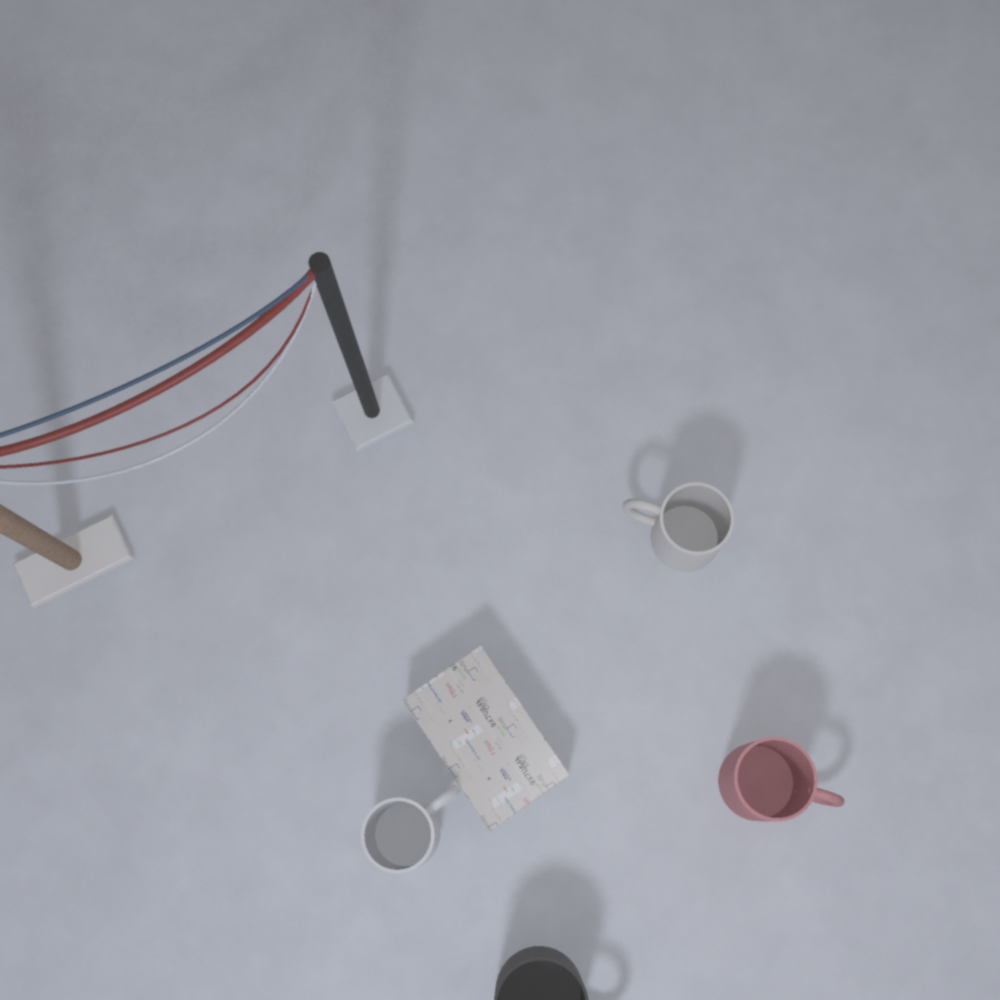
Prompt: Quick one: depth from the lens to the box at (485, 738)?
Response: 1.35 m

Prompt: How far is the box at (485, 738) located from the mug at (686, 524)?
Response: 0.31 m

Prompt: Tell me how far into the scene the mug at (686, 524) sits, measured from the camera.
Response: 1.45 m

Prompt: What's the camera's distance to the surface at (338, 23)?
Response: 1.59 m

